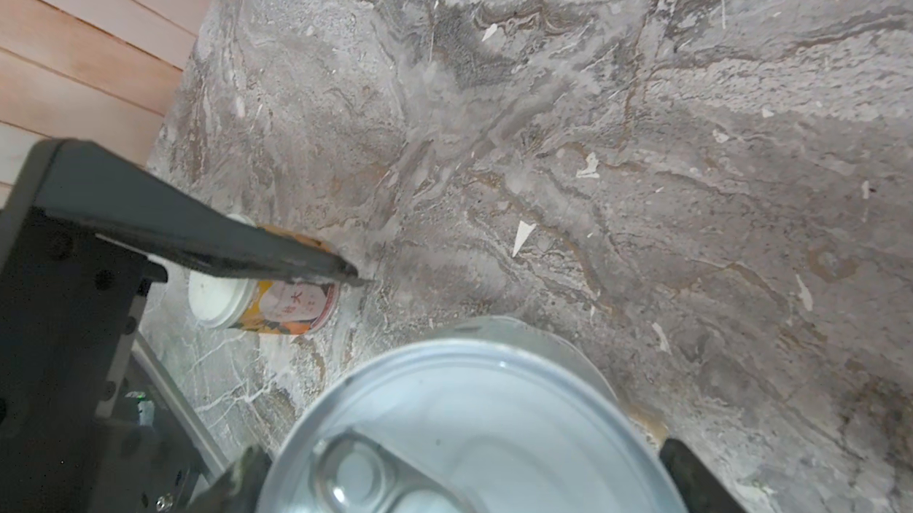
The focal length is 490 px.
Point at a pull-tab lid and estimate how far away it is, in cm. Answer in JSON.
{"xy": [472, 489], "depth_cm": 8.1}
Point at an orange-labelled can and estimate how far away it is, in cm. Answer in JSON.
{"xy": [281, 304], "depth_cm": 30.4}
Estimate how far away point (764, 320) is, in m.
0.189
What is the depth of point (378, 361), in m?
0.085
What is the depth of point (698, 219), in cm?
21.3
